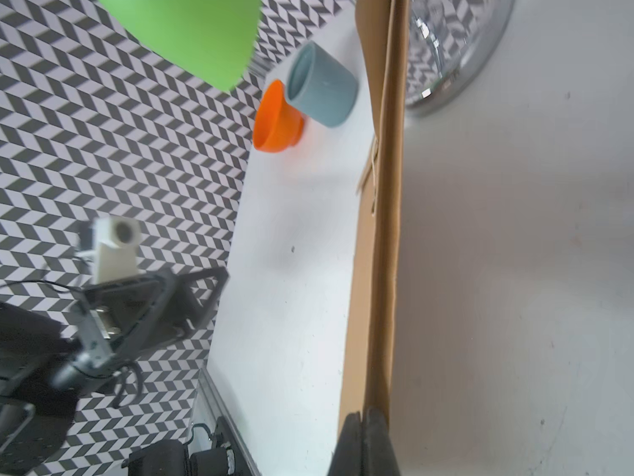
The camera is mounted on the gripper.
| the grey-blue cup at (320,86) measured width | 0.093 metres |
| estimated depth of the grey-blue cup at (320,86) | 0.352 metres |
